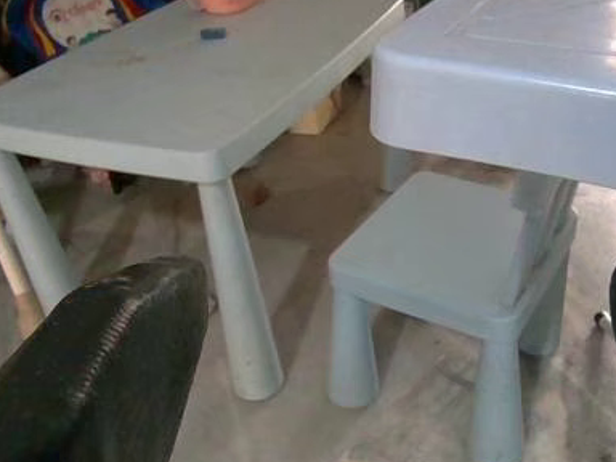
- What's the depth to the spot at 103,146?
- about 90.6 cm
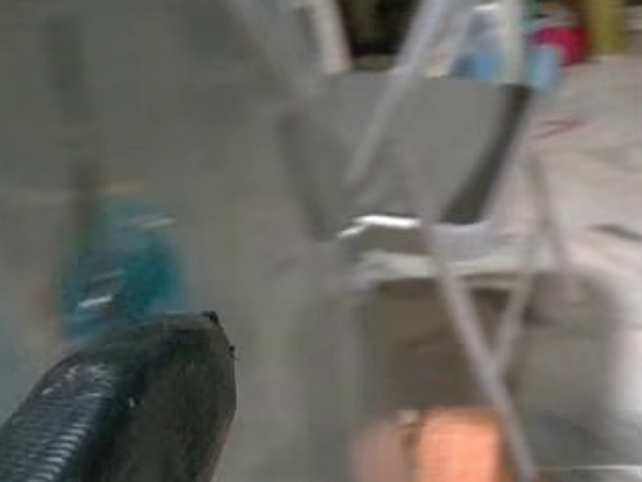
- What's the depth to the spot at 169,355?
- about 8.6 cm
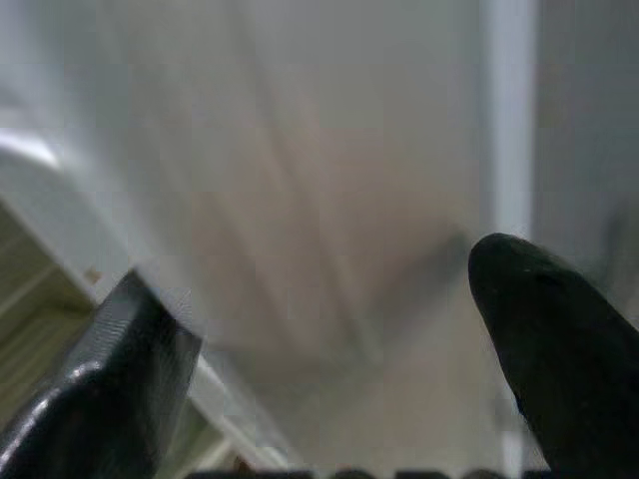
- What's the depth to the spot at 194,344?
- about 7.2 cm
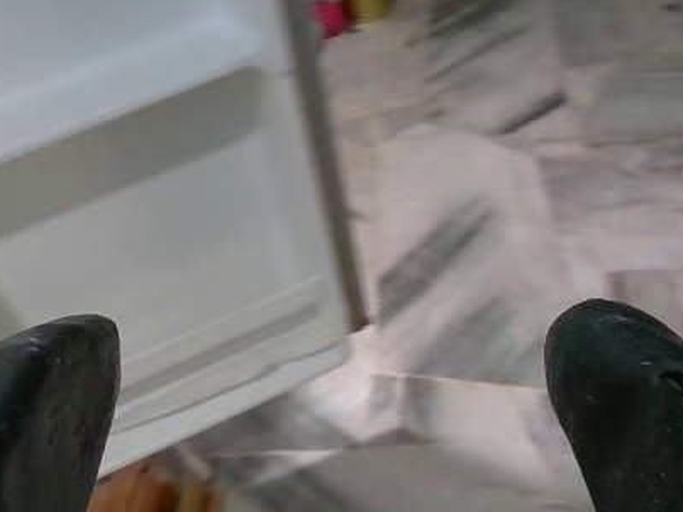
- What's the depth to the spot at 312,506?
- about 89.4 cm
